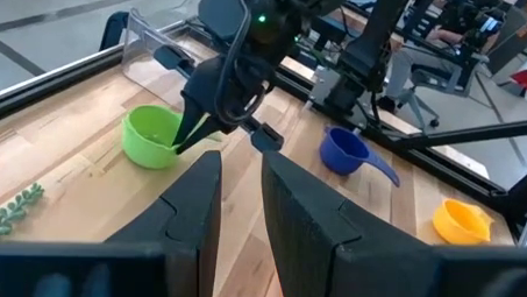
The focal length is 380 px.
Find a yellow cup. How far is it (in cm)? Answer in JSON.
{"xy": [461, 221], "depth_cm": 58.8}
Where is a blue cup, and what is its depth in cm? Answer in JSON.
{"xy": [344, 150], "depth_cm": 63.6}
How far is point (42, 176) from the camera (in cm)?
40.9
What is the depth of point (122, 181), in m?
0.444
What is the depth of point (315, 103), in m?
0.767
